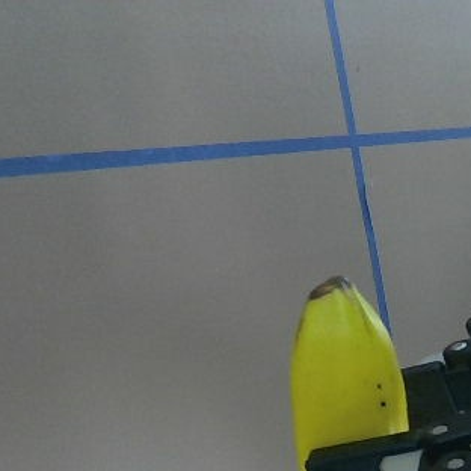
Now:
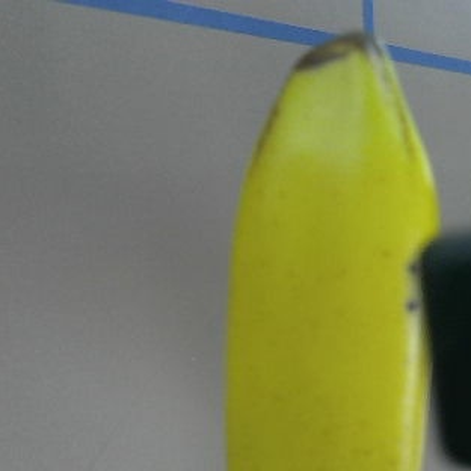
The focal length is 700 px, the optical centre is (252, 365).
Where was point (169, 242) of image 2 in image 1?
[219, 333]
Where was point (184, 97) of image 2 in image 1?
[216, 217]
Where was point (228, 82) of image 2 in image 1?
[247, 197]
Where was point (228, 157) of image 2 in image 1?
[255, 256]
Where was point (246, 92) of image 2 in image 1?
[262, 201]
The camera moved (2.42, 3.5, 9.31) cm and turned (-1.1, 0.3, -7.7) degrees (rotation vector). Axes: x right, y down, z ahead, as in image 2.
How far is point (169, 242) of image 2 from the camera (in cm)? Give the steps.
Match in image 1: (219, 333)
Lens distortion: small
With the camera's turn undone = (219, 333) rotated by (1.1, -0.3, 7.7) degrees = (221, 315)
Parallax in y = 315 - 242 = 73 px
Pixels from centre = 315 - 365 = -50 px
Depth = (focal length * move down - pixels from centre * move ahead) / parallax = (700 * 3.5 - (-50) * 9.31) / 73 = (2450 - (-465.5)) / 73 = 2915.5 / 73 = 39.9 cm
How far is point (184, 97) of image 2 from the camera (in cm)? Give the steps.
Match in image 1: (216, 217)
Lens distortion: small
With the camera's turn undone = (216, 217) rotated by (1.1, -0.3, 7.7) degrees = (233, 199)
Parallax in y = 199 - 97 = 102 px
Pixels from centre = 199 - 365 = -166 px
Depth = (focal length * move down - pixels from centre * move ahead) / parallax = (700 * 3.5 - (-166) * 9.31) / 102 = (2450 - (-1545.46)) / 102 = 3995.46 / 102 = 39.2 cm
